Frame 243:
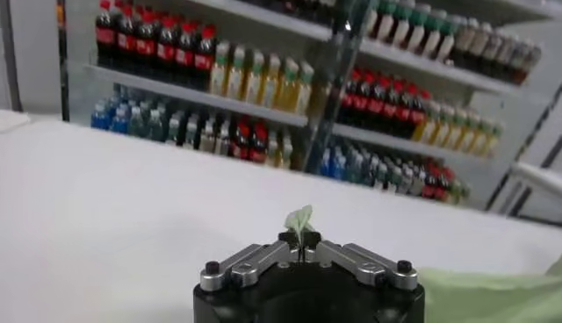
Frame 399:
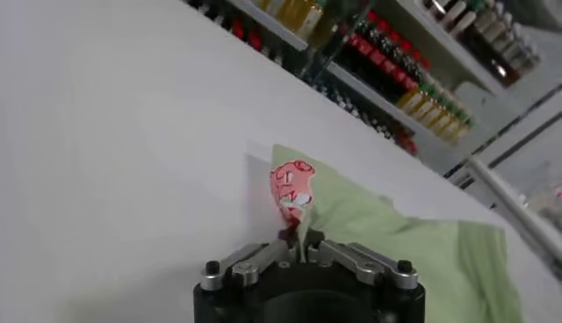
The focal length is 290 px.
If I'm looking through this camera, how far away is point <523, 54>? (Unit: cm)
Around 124 centimetres
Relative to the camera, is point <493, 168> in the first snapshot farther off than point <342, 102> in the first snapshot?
Yes
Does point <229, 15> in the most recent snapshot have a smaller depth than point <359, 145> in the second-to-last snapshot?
Yes
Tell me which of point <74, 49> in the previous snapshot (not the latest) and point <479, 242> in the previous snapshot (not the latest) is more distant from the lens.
Point <74, 49> in the previous snapshot (not the latest)
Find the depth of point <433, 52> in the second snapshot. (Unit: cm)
Around 128 centimetres
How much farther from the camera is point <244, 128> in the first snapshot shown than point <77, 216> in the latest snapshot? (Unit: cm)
112 centimetres
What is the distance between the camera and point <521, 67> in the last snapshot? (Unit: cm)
Around 127 centimetres
